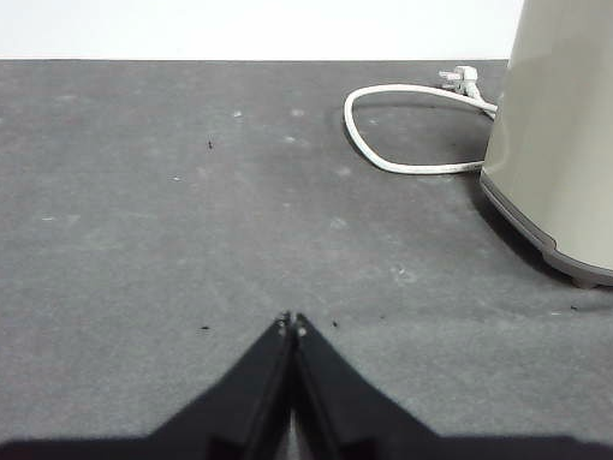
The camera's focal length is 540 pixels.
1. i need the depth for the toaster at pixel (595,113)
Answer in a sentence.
The distance from the camera to the toaster at pixel (595,113) comes out to 30.1 centimeters.
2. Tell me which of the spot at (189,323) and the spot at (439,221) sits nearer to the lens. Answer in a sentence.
Between the spot at (189,323) and the spot at (439,221), the lens is nearest to the spot at (189,323).
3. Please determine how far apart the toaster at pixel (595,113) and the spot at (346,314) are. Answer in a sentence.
Going straight from the toaster at pixel (595,113) to the spot at (346,314) covers 17.6 centimeters.
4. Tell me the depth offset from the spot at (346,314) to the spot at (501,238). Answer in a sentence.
The spot at (501,238) sits deeper in the scene than the spot at (346,314), by 7.8 centimeters.
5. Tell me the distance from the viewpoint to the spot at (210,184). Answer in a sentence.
The z-distance from the camera to the spot at (210,184) is 44.9 centimeters.
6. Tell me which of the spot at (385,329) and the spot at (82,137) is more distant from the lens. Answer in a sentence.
Of the spot at (385,329) and the spot at (82,137), the one with the larger depth is the spot at (82,137).
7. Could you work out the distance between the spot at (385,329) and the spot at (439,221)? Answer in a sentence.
The spot at (385,329) and the spot at (439,221) are 13.4 centimeters apart.
